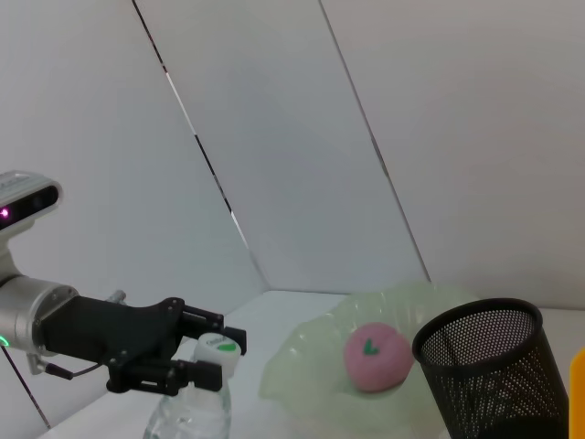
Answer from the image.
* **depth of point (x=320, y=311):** 79.8 cm
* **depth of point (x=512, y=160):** 51.6 cm
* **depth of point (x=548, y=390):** 32.7 cm
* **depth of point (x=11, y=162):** 79.7 cm
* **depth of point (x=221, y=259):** 96.3 cm
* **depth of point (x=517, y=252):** 55.8 cm
